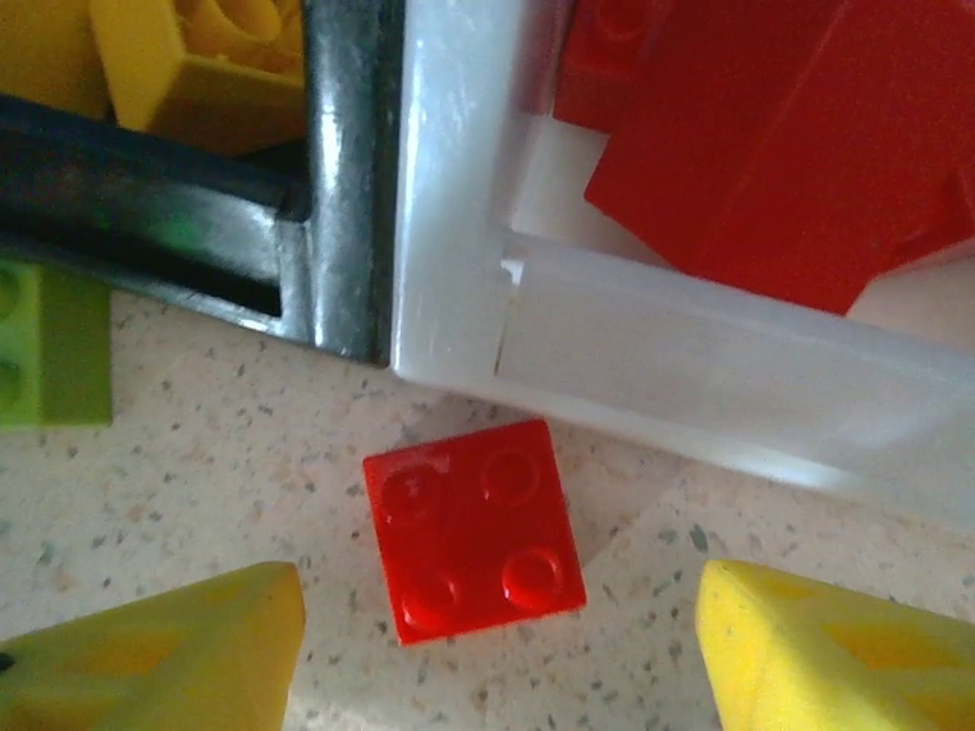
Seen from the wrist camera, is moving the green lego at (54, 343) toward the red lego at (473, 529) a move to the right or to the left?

right

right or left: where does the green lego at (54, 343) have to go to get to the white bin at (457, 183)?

right

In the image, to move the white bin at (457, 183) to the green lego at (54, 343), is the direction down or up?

down

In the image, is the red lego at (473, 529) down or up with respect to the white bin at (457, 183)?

down

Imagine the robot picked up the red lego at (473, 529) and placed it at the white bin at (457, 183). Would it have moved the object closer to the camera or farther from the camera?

closer

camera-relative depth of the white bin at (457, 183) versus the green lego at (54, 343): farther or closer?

closer

